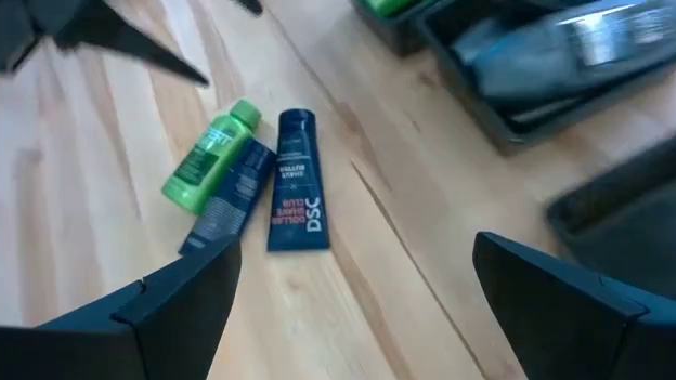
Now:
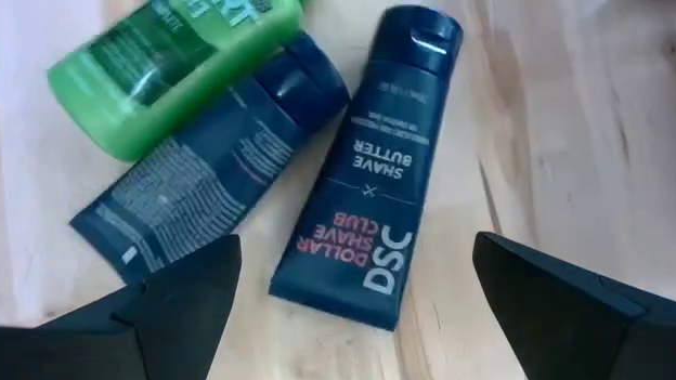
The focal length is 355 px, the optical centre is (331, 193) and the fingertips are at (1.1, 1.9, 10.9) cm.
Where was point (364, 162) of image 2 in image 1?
[285, 174]
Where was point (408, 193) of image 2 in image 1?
[310, 180]
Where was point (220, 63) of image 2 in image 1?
[222, 160]
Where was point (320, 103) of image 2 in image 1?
[263, 160]
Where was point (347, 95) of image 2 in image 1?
[274, 153]
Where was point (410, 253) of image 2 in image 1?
[323, 207]
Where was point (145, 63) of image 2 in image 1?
[194, 170]
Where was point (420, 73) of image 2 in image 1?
[297, 132]
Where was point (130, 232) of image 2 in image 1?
[203, 245]
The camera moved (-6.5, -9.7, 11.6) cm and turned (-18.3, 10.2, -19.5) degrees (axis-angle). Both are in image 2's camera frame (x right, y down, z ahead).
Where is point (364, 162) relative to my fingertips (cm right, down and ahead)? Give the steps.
Match in image 1: (285, 174)
Lens distortion: small
With the camera's turn undone = (285, 174) rotated by (18.3, -10.2, 19.5) degrees = (244, 25)
Parallax in y = 25 - 162 = -137 px
Pixels from centre = 25 - 193 = -168 px
Depth = (focal length * move down - pixels from centre * move ahead) / parallax = (355 * (-9.7) - (-168) * 11.6) / (-137) = (-3443.5 - (-1948.8)) / (-137) = -1494.7 / (-137) = 10.9 cm
Right of the camera = (x - centre x) * depth / focal length = (364 - 331) * 10.9 / 355 = 1.0 cm
Down from the camera = (y - centre y) * depth / focal length = (162 - 193) * 10.9 / 355 = -1.0 cm
From the fingertips = (right, down, depth) - fingertips = (1.0, -1.0, 10.9) - (1.1, 1.9, 10.9) = (-0.1, -2.9, 0.0) cm
Would the fingertips close on that exact spot? no
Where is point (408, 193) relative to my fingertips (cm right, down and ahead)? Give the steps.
Match in image 1: (310, 180)
Lens distortion: small
With the camera's turn undone = (310, 180) rotated by (18.3, -10.2, 19.5) degrees = (269, 42)
Parallax in y = 42 - 193 = -151 px
Pixels from centre = 42 - 193 = -151 px
Depth = (focal length * move down - pixels from centre * move ahead) / parallax = (355 * (-9.7) - (-151) * 11.6) / (-151) = (-3443.5 - (-1751.6)) / (-151) = -1691.9 / (-151) = 11.2 cm
Right of the camera = (x - centre x) * depth / focal length = (408 - 331) * 11.2 / 355 = 2.4 cm
Down from the camera = (y - centre y) * depth / focal length = (193 - 193) * 11.2 / 355 = 0.0 cm
From the fingertips = (right, down, depth) - fingertips = (2.4, 0.0, 11.2) - (1.1, 1.9, 10.9) = (1.3, -1.9, 0.3) cm
Would the fingertips close on that exact spot? maybe
